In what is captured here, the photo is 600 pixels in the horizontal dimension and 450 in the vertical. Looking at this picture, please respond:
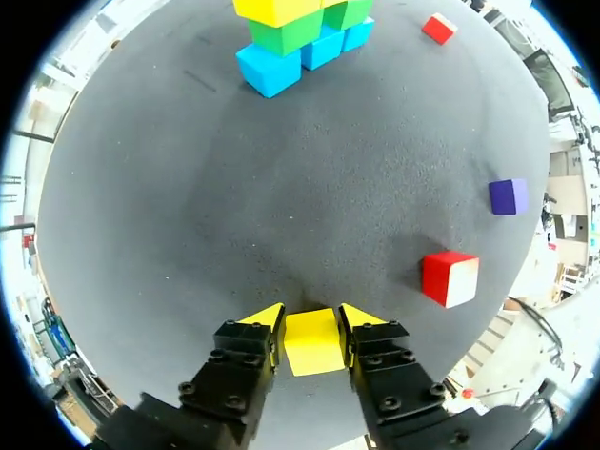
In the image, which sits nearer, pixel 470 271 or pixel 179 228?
pixel 470 271

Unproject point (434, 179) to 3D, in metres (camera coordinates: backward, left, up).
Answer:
(-0.118, -0.096, 0.034)

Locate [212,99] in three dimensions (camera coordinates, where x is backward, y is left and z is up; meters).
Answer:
(-0.116, 0.065, 0.092)

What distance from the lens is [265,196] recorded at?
0.119 meters

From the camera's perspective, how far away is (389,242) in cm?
12.0

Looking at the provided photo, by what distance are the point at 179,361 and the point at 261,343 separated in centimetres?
13.2

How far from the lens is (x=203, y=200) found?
0.119 meters

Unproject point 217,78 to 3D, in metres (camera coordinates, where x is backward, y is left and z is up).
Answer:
(-0.115, 0.066, 0.113)

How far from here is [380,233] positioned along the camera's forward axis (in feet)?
0.394

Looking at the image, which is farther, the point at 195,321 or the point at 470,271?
the point at 195,321

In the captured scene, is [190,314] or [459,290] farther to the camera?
[190,314]

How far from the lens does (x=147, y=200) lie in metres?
0.119

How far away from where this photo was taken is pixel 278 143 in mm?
118

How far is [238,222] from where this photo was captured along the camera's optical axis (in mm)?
120

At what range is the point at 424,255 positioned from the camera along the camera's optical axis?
12.1 centimetres

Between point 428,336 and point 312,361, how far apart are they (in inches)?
4.17

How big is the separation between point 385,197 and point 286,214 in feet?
0.208

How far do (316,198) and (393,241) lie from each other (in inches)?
2.26

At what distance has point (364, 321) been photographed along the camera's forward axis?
0.082 m

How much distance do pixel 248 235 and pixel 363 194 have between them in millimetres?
75

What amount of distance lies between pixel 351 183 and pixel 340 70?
91 mm
